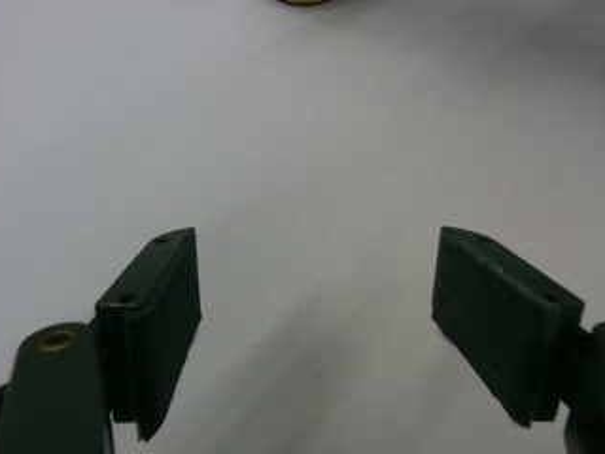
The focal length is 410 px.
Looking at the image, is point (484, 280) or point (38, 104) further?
point (38, 104)

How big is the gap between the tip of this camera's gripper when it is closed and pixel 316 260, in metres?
0.040

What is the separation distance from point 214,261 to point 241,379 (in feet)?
0.147

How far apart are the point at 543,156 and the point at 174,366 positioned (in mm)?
179

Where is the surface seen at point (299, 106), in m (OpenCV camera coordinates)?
(-0.002, -0.060, 0.205)

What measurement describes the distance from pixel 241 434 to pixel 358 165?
0.380ft

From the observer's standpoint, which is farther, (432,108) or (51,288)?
(432,108)

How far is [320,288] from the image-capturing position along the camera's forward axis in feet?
0.482

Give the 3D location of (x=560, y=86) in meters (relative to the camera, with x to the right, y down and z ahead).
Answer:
(0.132, -0.072, 0.215)

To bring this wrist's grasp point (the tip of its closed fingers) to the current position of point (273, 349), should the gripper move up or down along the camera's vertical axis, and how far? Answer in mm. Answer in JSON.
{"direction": "down", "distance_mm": 32}

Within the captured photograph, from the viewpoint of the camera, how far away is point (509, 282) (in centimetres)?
7.7

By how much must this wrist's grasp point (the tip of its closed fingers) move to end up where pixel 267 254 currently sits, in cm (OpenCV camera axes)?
(-1.8, 0.3, 4.1)

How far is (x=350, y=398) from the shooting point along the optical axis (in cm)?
12.5

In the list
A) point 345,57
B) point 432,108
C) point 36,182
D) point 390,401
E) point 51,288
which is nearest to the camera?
point 390,401

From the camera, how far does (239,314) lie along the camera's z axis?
141 millimetres

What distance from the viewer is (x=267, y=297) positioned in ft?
0.475

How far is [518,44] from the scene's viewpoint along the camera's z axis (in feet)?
0.778

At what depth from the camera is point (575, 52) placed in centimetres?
23.3

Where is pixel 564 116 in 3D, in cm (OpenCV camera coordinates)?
(12.5, -5.3, 20.1)

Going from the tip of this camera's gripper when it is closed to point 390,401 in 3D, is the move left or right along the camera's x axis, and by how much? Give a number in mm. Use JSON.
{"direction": "right", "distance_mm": 22}

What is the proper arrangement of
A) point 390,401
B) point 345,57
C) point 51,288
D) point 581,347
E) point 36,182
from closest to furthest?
point 581,347 < point 390,401 < point 51,288 < point 36,182 < point 345,57

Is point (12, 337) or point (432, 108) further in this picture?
point (432, 108)

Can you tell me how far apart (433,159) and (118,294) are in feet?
0.496

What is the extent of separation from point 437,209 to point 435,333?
0.175ft

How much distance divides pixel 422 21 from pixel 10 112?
0.237m

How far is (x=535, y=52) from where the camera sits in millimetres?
232

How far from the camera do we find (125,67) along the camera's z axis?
8.85 inches
